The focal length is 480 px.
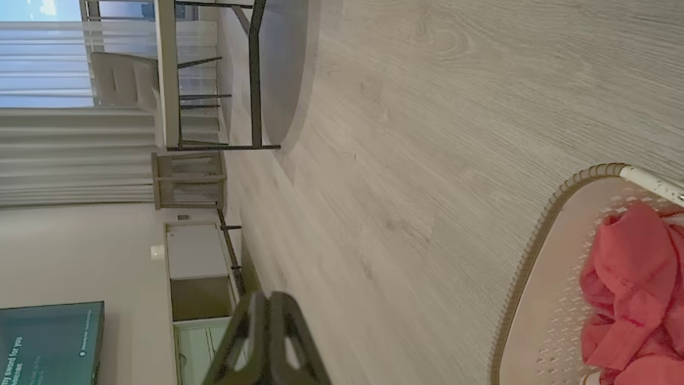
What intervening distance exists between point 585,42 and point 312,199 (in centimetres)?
109.5

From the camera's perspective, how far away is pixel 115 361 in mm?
2543

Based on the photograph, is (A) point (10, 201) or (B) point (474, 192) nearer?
(B) point (474, 192)

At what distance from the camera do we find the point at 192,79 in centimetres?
367.6

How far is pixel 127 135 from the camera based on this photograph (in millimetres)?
3948

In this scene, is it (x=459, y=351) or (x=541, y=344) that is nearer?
(x=541, y=344)

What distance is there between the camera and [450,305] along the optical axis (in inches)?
34.53

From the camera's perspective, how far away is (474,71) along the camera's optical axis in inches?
31.35

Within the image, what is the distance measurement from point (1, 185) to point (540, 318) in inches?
179.21

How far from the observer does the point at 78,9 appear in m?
3.536

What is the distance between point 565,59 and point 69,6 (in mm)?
3913

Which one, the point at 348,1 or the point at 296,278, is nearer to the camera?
the point at 348,1

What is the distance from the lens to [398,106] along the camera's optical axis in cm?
103.1

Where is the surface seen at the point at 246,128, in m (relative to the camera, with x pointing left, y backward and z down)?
(0.550, -2.773, -0.368)

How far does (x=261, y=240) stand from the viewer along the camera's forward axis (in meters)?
2.484

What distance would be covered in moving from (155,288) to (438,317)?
2.672 m

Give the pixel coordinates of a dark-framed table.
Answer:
[217,35]

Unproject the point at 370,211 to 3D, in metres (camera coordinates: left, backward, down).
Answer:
(-0.066, -1.182, 0.047)
